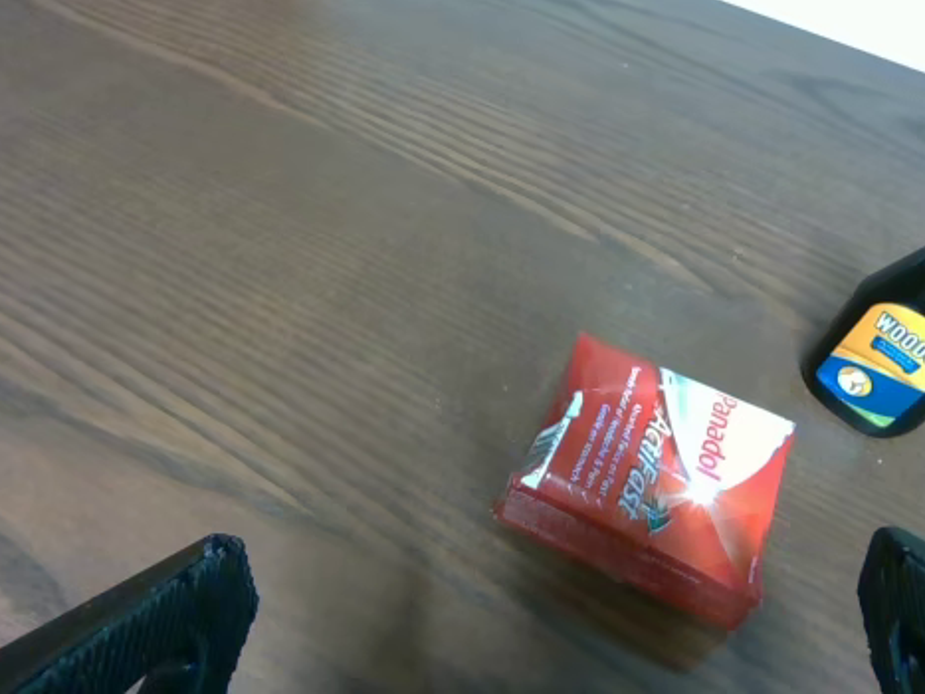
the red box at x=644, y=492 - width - 7.8 cm
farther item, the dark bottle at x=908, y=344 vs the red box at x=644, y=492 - The dark bottle
